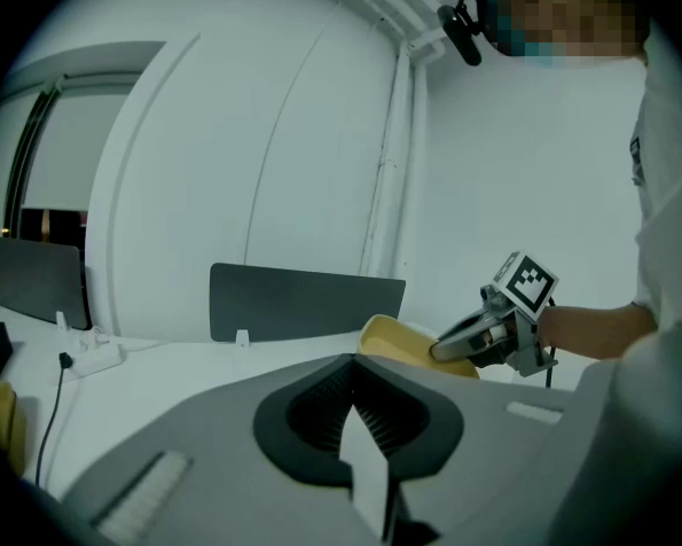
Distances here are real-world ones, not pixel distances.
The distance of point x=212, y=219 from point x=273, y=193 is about 22.3 centimetres.
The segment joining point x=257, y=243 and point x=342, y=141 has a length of 57.1 centimetres.
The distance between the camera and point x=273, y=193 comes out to 56.1 centimetres.
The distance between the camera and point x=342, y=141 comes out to 65.6 centimetres.
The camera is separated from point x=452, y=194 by 80.7 centimetres.
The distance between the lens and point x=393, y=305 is 82.7 centimetres.
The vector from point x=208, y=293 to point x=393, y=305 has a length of 77.9 centimetres.
